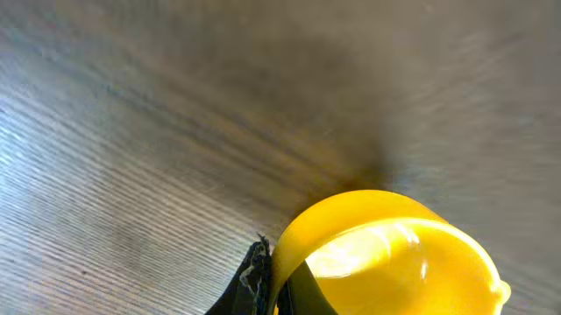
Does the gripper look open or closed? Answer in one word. Closed
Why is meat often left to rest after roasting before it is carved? Resting lets the juices settle back through the meat, so less of them runs out when it is cut.
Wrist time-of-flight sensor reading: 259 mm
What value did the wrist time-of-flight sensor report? The wrist time-of-flight sensor reported 259 mm.
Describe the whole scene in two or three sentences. A shiny, curved yellow object, which looks like the rim of a cup or bowl, sits at the bottom right, with dark gripper tips at its near edge. Behind it is a blurry brown surface with a wood-like grain, and light reflects off its left side.
What distance separates the point at (386,254) from the camera in inches? No need to be exact. Return JSON. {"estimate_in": 4}
Checking: how far is the point at (538,178) from the point at (386,254) in inches? No need to be exact. Return JSON. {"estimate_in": 3}
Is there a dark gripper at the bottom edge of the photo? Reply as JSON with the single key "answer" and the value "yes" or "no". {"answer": "yes"}
